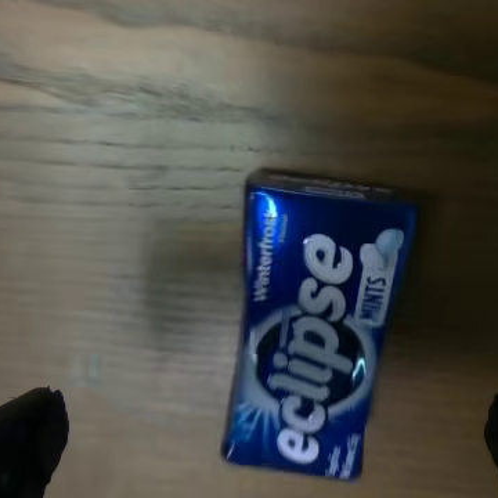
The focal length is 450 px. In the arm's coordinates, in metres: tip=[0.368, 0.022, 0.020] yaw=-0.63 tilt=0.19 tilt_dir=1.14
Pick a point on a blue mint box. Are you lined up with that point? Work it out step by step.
Blue mint box: pixel (318, 339)
Going straight down, the gripper lands at: (284, 365)
Gap right in the image ≈ 0.008 m
Gap up in the image ≈ 0.008 m
Image right, in the arm's axes = (cos(yaw), sin(yaw)) = (cos(-0.63), sin(-0.63)) = (0.808, -0.589)
Image up, in the arm's axes = (-sin(yaw), cos(yaw)) = (0.589, 0.808)
Move = gap right * image right + gap up * image up = 0.008 * (0.808, -0.589) + 0.008 * (0.589, 0.808) = (0.011, 0.002) m
Goal = tip + move = (0.368, 0.022) + (0.011, 0.002) = (0.379, 0.024) m
Distance to move = sqrt(0.011^2 + 0.002^2) = 0.011 m
Lined up (within 0.02 m)? 0.011 < 0.02, so yes
